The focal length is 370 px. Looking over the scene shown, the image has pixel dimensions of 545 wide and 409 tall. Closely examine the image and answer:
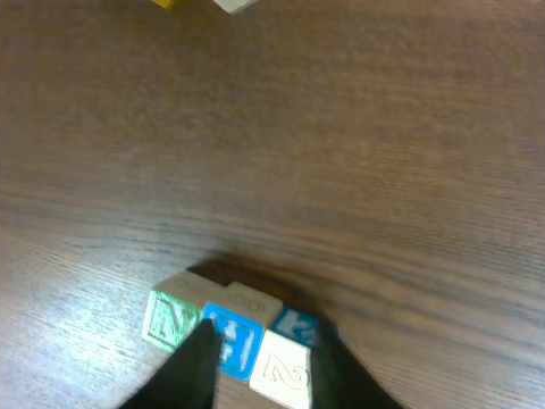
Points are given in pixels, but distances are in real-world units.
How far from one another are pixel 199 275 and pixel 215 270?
0.011 metres

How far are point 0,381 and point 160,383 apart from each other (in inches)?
11.77

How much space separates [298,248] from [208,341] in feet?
0.355

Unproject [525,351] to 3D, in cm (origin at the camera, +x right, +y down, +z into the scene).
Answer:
(10.7, 6.2, 15.8)

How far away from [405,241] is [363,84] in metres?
0.073

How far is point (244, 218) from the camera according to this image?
193 millimetres

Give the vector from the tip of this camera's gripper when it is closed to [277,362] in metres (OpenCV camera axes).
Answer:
(0.005, 0.035, 0.067)

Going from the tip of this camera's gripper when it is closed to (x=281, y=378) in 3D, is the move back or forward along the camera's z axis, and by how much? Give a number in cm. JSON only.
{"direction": "forward", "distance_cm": 6.8}

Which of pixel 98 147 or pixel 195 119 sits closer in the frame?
pixel 195 119

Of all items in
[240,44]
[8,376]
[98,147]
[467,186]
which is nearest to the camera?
[467,186]

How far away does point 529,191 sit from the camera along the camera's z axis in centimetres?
15.2

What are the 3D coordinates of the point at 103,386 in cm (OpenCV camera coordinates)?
(-11.1, 12.0, 23.7)

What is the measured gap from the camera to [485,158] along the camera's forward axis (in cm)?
15.5

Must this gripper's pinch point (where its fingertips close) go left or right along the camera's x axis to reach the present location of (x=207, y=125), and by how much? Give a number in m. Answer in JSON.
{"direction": "left", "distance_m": 0.032}

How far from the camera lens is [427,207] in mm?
164

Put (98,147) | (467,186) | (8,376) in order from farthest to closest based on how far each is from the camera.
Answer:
(8,376), (98,147), (467,186)

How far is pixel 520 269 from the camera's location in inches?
6.12

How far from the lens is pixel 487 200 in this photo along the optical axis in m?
0.157

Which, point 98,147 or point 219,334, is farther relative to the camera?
point 98,147

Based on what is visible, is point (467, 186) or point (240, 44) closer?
point (467, 186)

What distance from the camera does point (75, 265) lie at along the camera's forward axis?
0.234 metres

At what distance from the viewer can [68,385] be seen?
0.812ft

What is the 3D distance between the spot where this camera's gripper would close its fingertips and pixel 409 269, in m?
0.099

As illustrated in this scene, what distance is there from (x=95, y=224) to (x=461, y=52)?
0.703ft

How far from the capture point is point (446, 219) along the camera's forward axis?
6.39 inches

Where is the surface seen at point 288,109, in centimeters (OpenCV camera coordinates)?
(0.8, -4.6, 17.9)

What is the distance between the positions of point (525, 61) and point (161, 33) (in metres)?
0.171
